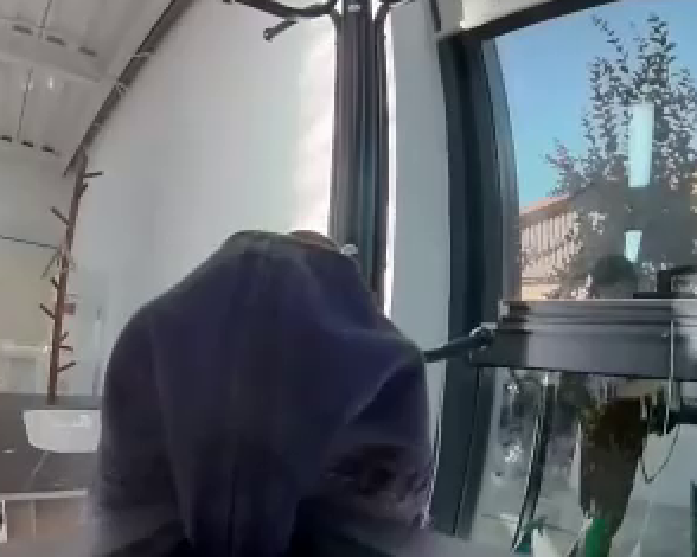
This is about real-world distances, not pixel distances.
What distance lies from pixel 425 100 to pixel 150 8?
6.106 feet

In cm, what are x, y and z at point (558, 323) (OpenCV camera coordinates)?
(38.1, 7.2, 63.4)

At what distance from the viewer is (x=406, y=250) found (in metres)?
0.58

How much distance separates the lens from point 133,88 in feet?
6.39

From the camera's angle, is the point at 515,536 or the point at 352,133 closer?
the point at 352,133

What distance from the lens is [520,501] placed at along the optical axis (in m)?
0.75

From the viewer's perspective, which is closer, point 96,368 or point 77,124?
point 96,368

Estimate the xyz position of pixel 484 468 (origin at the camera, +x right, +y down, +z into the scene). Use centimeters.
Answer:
(34.0, 43.1, 78.7)

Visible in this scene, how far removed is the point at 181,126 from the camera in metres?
1.22

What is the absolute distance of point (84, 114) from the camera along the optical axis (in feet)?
7.81

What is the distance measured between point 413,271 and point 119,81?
2524 mm

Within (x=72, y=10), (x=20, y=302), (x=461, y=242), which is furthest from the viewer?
(x=20, y=302)

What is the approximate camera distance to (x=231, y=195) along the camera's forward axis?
2.914 ft

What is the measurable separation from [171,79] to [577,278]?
171.7cm

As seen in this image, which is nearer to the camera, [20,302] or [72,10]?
[72,10]

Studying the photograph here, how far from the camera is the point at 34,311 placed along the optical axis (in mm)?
2394

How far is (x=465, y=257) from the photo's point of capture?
0.72m

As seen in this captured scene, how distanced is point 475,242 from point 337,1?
524 millimetres

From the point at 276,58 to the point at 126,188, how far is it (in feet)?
3.58

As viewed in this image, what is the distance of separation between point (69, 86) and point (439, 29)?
293.6 centimetres

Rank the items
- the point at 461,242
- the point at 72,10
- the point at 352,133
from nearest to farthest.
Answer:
the point at 352,133 → the point at 461,242 → the point at 72,10

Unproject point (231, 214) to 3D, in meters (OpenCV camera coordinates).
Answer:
(-0.289, -0.168, 0.870)

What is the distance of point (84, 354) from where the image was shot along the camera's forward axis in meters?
1.37
